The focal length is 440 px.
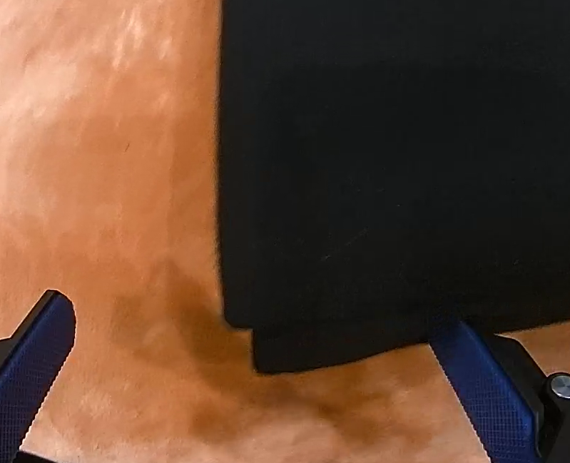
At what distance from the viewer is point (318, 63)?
0.435 feet

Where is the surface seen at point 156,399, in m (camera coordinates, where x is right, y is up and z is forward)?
(-0.045, -0.062, 0.150)

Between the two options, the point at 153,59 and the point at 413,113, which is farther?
the point at 153,59

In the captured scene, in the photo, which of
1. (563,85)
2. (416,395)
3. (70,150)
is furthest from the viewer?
(70,150)

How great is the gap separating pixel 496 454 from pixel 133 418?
12.6 centimetres

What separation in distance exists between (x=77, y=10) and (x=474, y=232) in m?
0.205

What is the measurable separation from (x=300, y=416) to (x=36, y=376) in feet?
0.291

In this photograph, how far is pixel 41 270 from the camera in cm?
15.9

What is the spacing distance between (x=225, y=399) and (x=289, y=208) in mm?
74

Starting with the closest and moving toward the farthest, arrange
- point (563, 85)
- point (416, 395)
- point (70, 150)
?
point (563, 85) → point (416, 395) → point (70, 150)

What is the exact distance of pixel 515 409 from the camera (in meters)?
0.071

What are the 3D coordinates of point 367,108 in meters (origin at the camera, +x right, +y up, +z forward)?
(0.023, 0.033, 0.118)

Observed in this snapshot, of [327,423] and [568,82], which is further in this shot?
[327,423]

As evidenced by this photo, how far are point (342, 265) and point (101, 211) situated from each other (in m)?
0.098

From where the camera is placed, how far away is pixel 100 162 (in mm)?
165

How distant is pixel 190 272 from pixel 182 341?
0.025 m

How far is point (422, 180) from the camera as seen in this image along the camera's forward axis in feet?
0.371

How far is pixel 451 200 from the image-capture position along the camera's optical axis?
0.367 feet

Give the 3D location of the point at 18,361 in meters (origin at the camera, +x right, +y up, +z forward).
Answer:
(-0.056, -0.030, 0.081)

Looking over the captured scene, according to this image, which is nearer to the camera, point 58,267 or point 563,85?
point 563,85

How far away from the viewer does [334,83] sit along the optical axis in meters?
0.130

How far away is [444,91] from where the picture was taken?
0.380 feet

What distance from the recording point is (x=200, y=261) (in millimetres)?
154
